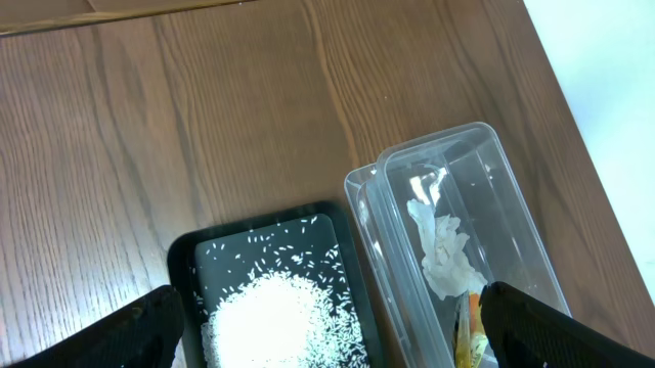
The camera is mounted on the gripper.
left shift needed to align gripper with the black tray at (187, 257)?
Answer: Yes
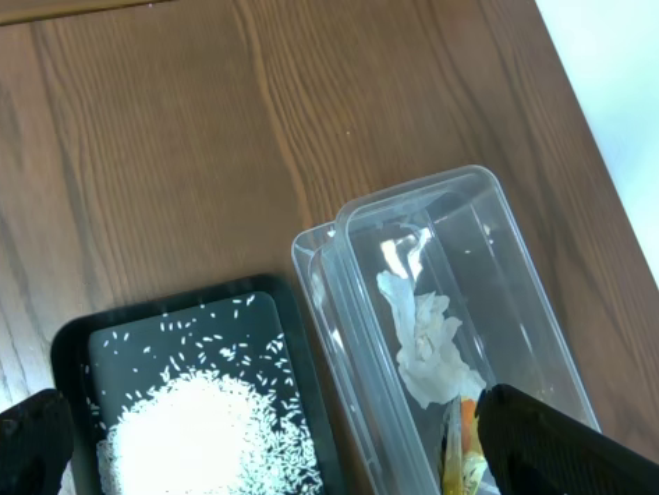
left shift needed to align gripper with the black tray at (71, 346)?
Answer: Yes
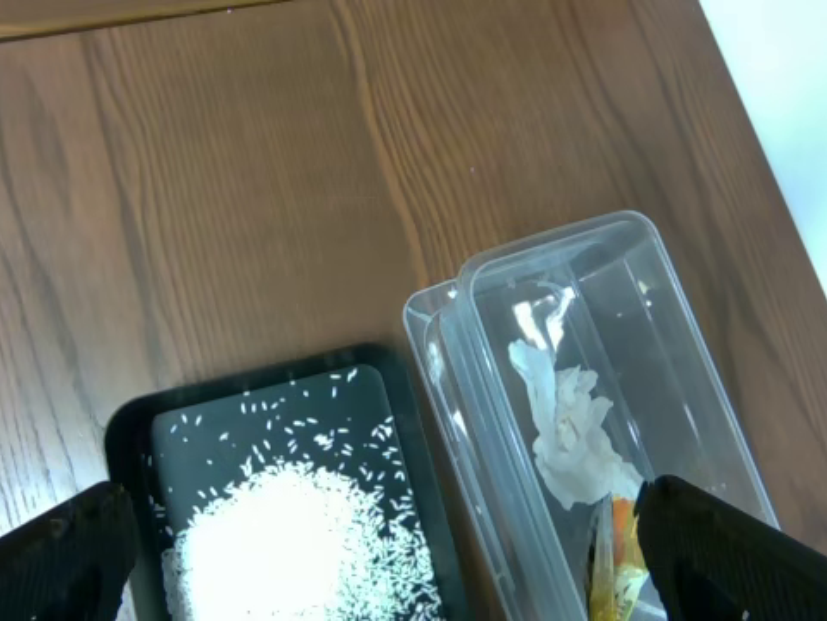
left shift needed to align gripper with the black tray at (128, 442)?
Answer: Yes
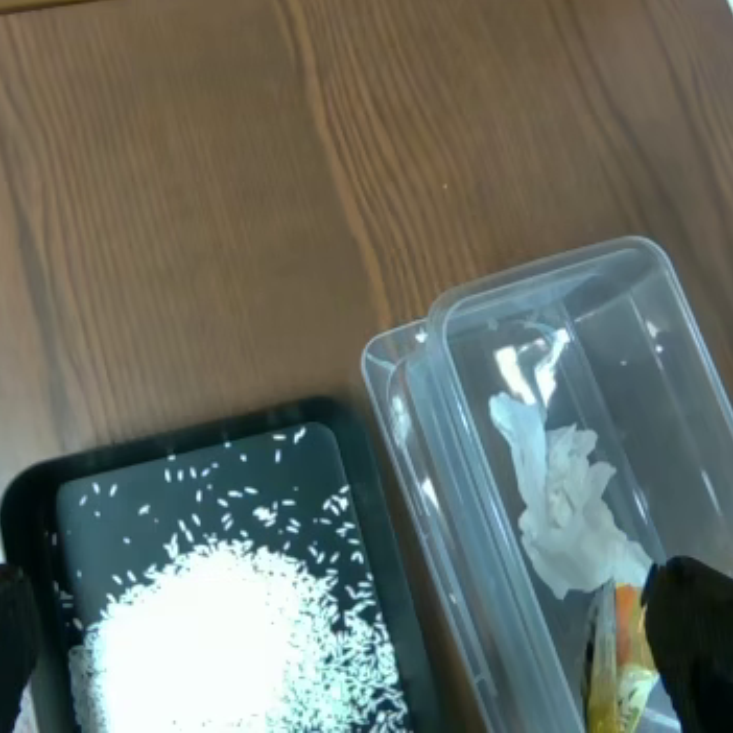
left shift needed to align gripper with the shallow black rectangular tray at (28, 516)?
Answer: Yes
